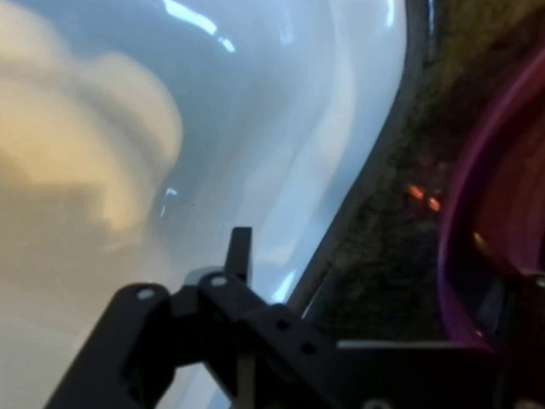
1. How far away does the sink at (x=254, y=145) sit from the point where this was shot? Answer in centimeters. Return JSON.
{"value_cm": 31.6}
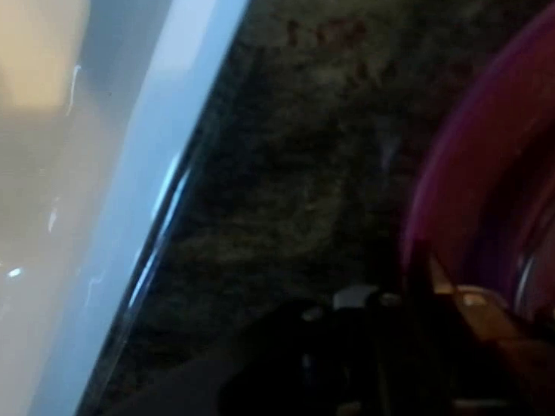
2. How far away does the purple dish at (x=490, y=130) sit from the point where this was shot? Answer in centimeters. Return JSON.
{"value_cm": 14.9}
